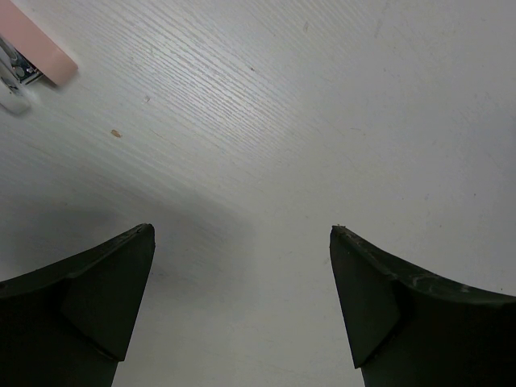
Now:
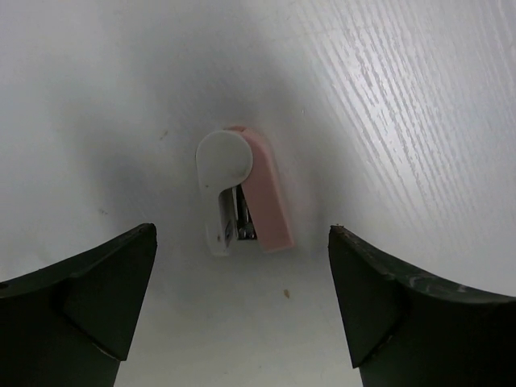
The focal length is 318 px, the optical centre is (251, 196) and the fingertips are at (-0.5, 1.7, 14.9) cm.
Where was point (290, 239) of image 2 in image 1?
[70, 55]
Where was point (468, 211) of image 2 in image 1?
out of view
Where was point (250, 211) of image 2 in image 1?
[12, 43]
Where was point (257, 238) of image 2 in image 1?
[36, 67]
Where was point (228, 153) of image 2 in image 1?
out of view
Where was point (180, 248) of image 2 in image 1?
out of view
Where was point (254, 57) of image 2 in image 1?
out of view
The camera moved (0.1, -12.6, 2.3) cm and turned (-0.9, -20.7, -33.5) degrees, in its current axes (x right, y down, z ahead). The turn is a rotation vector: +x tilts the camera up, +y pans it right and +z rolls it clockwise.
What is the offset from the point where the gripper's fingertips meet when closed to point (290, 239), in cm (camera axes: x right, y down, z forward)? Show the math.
In image 1: (70, 55)
Lens distortion: small
Without the rotation = (70, 55) rotated by (0.9, 20.7, 33.5) degrees = (291, 20)
Shift in y = 20 - 239 = -219 px
Pixels from centre = 20 - 196 = -176 px
Depth = (focal length * move down - pixels from centre * move ahead) / shift = (318 * (-12.6) - (-176) * 2.3) / (-219) = (-4006.8 - (-404.8)) / (-219) = -3602 / (-219) = 16.4 cm
Right of the camera = (x - centre x) * depth / focal length = (290 - 251) * 16.4 / 318 = 2.0 cm
Down from the camera = (y - centre y) * depth / focal length = (239 - 196) * 16.4 / 318 = 2.2 cm
Offset = (right, down, depth) - fingertips = (2.0, 2.2, 16.4) - (-0.5, 1.7, 14.9) = (2.5, 0.5, 1.5) cm
Is that point where the fingertips would close? maybe
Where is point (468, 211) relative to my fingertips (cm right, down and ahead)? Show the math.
In image 1: out of view, so can't triangulate
Depth ~ 15.9 cm
Right of the camera ~ 11.0 cm
Down from the camera ~ 0.8 cm
Offset = (right, down, depth) - fingertips = (11.0, 0.8, 15.9) - (-0.5, 1.7, 14.9) = (11.5, -0.9, 1.0) cm
Is that point where the fingertips would close? no
